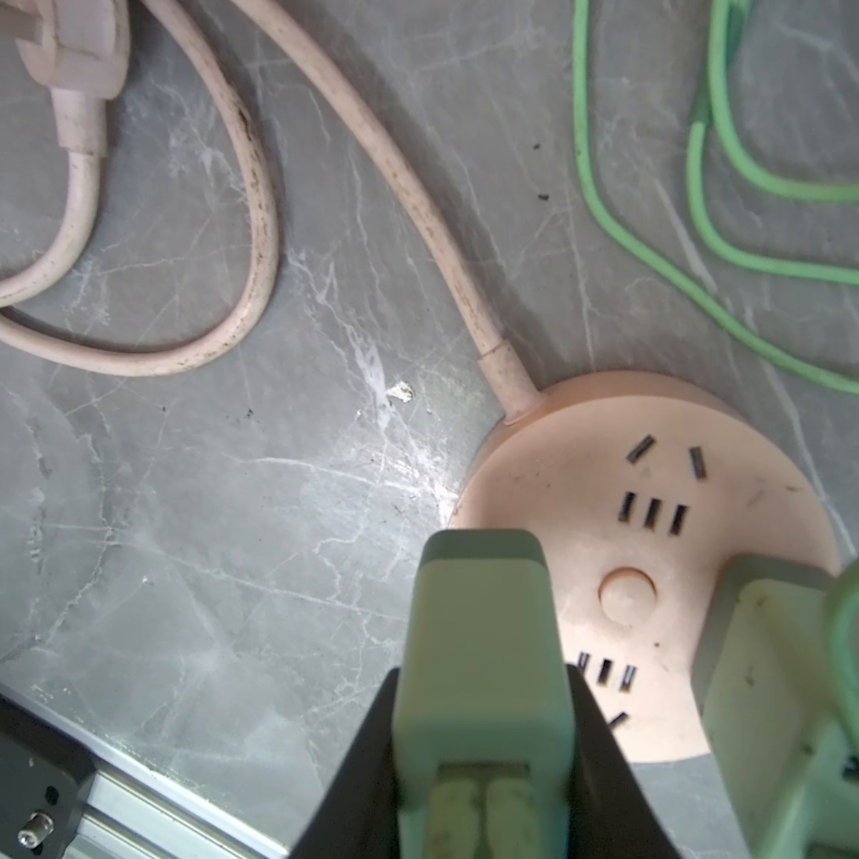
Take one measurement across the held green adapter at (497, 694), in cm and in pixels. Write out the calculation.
Actual span: about 2.5 cm
Endpoints: (396, 694), (570, 694)
Apparent span = 570 - 396 = 174 px
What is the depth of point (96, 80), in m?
0.126
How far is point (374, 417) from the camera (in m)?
0.155
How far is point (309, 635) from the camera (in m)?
0.179
